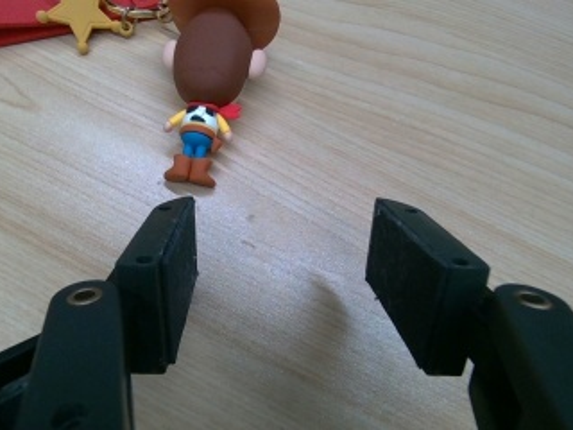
For this image, determine the depth of pixel x=550, y=237. -> 15 centimeters.
Could you check which is nearer to the camera, pixel x=187, y=133 or pixel x=473, y=318? -> Pixel x=473, y=318.
Please tell me the depth of pixel x=341, y=86 as seen from the camera. -> 16 centimeters.
What's the distance from my viewpoint to pixel x=282, y=396? -> 10 centimeters.
Tell me the distance from the viewpoint to pixel x=337, y=364. -> 11 centimeters.
What's the camera depth reading for pixel x=507, y=18? -> 21 centimeters.
what's the real distance pixel x=507, y=18 to pixel x=337, y=364 -> 20 centimeters.
